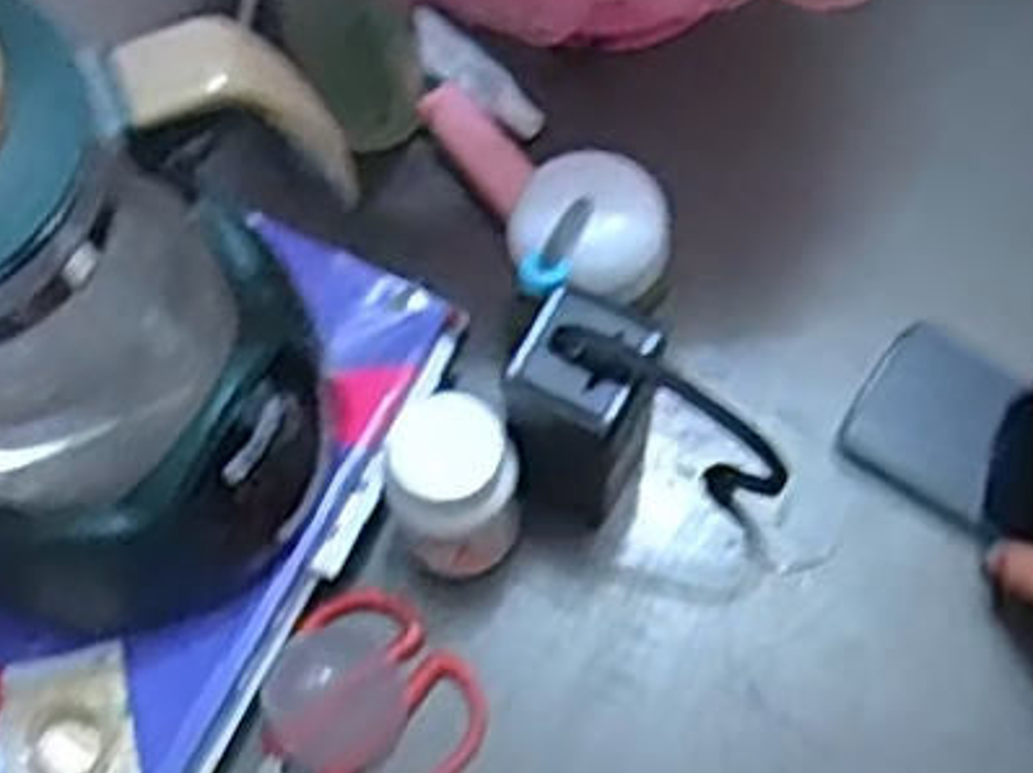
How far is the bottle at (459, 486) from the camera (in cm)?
65.8
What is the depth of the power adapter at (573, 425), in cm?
65.8
